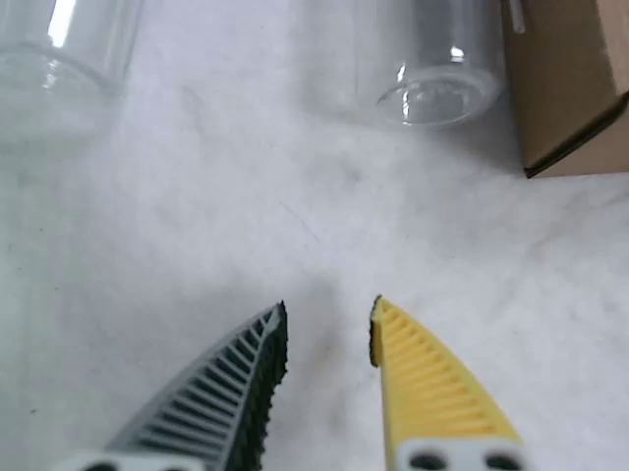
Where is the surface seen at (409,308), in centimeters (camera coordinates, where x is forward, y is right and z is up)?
(19.5, 4.5, -3.3)

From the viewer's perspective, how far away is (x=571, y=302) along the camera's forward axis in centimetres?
19.1

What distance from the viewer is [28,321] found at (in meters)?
0.207

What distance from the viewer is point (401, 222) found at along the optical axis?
7.91 inches

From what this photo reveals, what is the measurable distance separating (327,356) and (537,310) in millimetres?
92

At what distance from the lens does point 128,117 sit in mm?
213

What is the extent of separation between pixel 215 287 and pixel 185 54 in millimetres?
113

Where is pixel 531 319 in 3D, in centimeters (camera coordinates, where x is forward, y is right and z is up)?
(19.2, 9.6, -3.7)

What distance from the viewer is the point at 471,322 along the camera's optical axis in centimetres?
19.3

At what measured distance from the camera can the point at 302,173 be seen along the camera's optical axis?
0.679ft

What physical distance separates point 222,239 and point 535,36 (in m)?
0.152

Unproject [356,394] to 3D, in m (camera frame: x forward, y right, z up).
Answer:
(0.194, 0.022, -0.071)

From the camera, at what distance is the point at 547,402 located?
0.188 metres

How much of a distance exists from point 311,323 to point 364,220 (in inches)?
2.05

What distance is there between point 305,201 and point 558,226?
112mm

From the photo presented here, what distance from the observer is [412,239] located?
0.655 feet

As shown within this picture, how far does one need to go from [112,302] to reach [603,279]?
0.714ft

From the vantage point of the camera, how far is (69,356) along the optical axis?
20.5 cm
